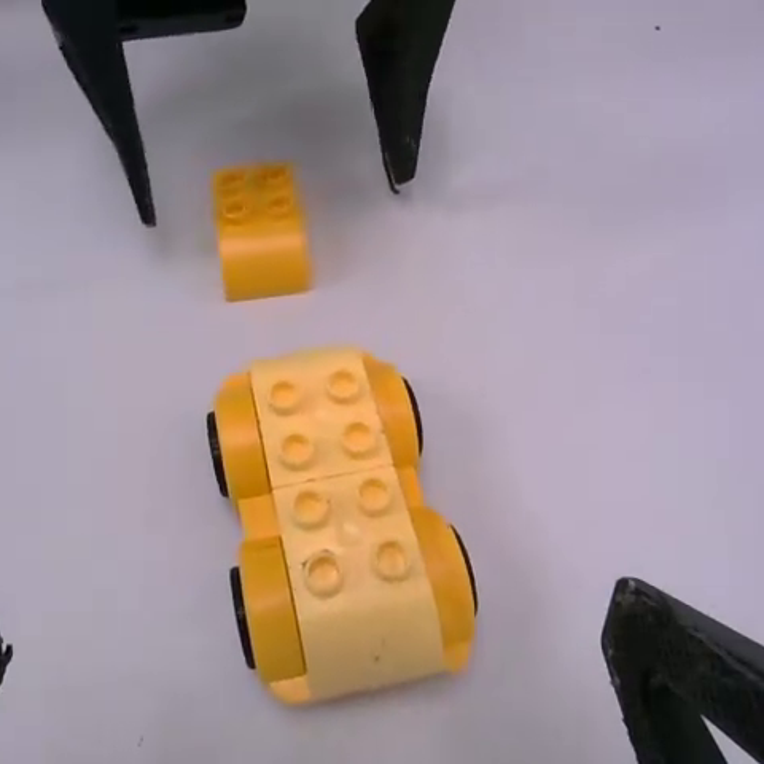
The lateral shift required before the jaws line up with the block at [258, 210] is 0.016 metres left.
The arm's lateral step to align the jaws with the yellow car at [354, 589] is 0.012 metres right.
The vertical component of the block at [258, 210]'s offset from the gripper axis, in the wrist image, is 0.032 metres up.
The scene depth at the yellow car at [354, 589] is 0.143 metres.
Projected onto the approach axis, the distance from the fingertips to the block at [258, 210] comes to 0.165 metres.
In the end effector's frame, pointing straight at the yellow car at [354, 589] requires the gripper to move down.
